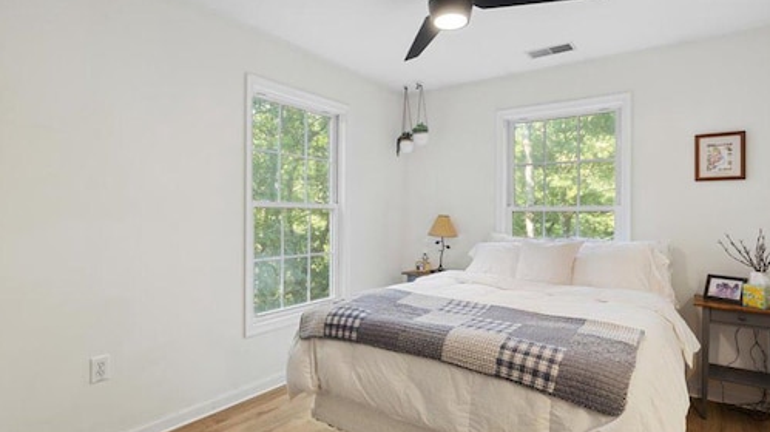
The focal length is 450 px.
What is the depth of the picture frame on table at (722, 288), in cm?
291.3
